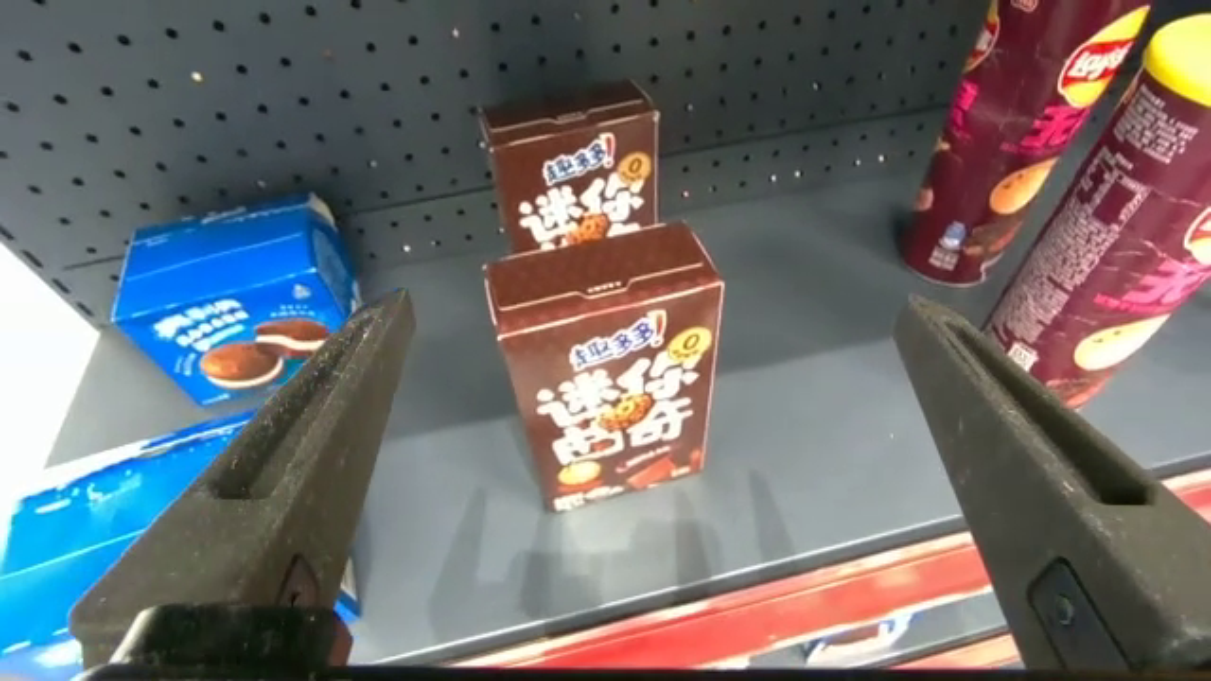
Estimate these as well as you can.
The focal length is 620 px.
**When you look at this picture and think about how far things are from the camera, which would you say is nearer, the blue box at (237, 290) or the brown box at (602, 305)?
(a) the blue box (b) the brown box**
b

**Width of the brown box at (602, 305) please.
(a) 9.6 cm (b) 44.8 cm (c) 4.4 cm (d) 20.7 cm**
a

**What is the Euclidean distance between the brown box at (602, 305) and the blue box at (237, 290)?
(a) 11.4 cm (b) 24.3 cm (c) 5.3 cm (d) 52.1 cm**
b

